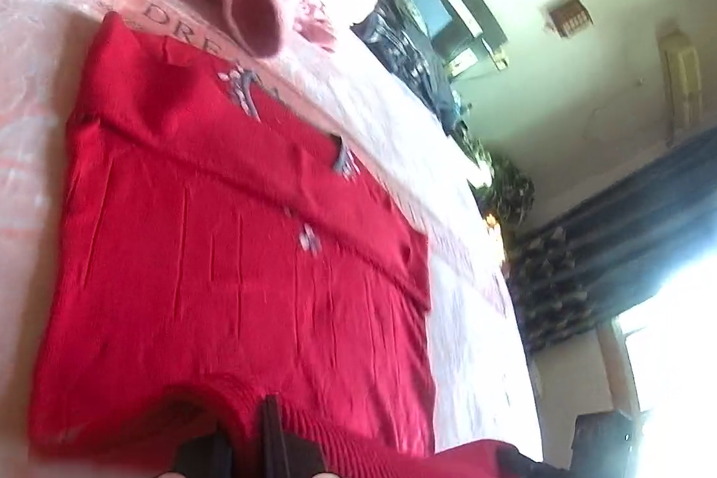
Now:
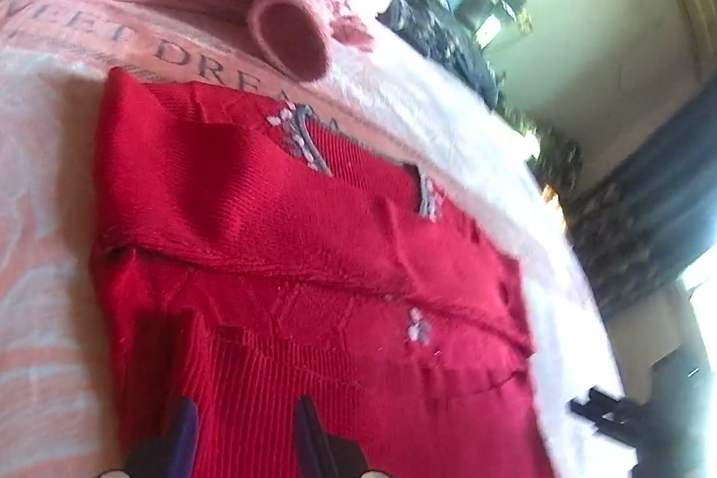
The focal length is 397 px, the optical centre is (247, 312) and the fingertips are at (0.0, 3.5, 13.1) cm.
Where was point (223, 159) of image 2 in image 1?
[176, 87]
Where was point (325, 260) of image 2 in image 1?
[235, 166]
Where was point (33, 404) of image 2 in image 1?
[6, 191]
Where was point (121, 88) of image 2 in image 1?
[113, 26]
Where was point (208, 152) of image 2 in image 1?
[166, 80]
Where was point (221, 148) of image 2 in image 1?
[176, 80]
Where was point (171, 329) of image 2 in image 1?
[112, 174]
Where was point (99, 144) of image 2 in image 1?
[89, 56]
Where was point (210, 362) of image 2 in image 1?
[137, 202]
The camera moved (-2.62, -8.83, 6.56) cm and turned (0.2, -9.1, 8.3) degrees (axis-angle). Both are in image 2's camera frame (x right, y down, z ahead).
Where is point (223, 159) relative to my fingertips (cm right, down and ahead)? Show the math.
Match in image 1: (176, 87)
Lens distortion: too large to triangulate
Depth ≈ 24.3 cm
Right of the camera ≈ -1.5 cm
Down from the camera ≈ -9.9 cm
From the fingertips = (right, down, depth) - fingertips = (-1.5, -9.9, 24.3) - (0.0, 3.5, 13.1) = (-1.5, -13.4, 11.2) cm
Between the fingers? no
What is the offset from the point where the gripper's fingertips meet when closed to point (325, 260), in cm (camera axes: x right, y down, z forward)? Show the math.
Match in image 1: (235, 166)
Lens distortion: too large to triangulate
Depth ≈ 25.1 cm
Right of the camera = (x - centre x) · depth / focal length = (325 - 247) · 25.1 / 397 = 4.9 cm
Down from the camera = (y - centre y) · depth / focal length = (260 - 312) · 25.1 / 397 = -3.3 cm
From the fingertips = (right, down, depth) - fingertips = (4.9, -3.3, 25.1) - (0.0, 3.5, 13.1) = (4.9, -6.8, 12.0) cm
Between the fingers? no
